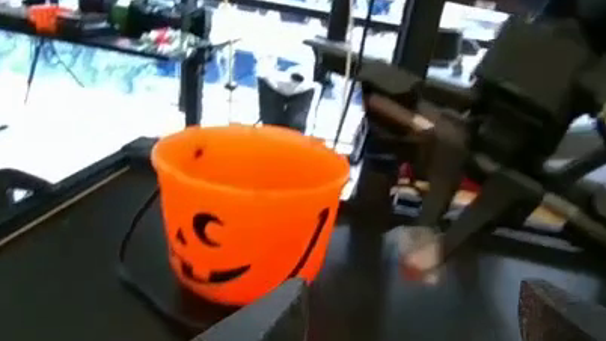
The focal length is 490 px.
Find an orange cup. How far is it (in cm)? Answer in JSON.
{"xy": [250, 178], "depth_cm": 53.0}
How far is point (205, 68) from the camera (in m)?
2.157
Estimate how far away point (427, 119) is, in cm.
29.3
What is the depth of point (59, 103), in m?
3.314
